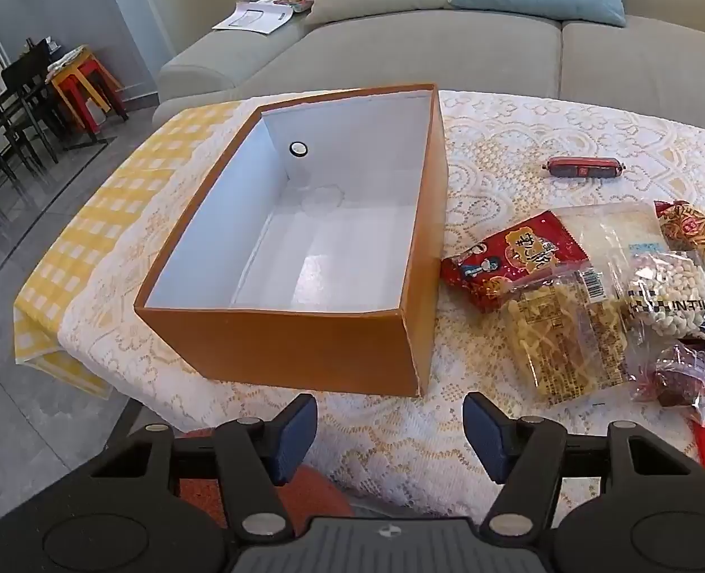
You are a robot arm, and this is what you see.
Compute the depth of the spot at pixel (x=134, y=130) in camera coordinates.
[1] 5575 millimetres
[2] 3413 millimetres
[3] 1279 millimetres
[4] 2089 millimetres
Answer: 4
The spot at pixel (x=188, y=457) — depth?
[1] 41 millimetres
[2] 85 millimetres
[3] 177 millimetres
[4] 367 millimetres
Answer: 2
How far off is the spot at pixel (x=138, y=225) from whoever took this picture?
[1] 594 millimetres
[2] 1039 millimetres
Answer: 1
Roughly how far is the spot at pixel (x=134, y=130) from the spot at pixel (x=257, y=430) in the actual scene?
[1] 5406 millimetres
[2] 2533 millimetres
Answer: 2
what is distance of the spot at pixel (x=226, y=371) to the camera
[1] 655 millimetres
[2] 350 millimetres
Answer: 2
